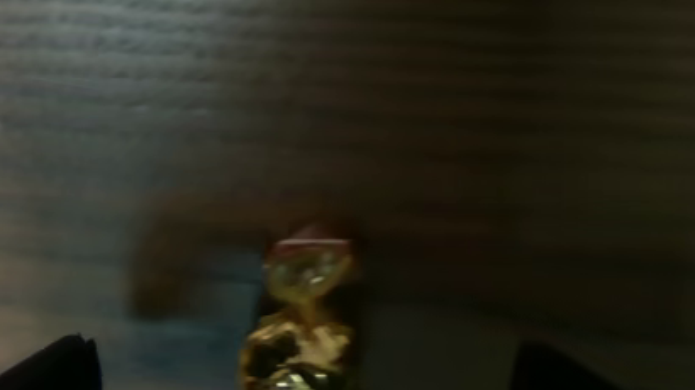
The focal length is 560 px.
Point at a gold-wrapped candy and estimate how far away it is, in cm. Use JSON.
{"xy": [309, 353], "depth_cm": 9.5}
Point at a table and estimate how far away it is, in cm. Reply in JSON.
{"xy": [112, 33], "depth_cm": 9.1}
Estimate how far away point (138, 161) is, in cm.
9.8
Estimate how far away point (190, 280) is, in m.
0.105
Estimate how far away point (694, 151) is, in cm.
9.3
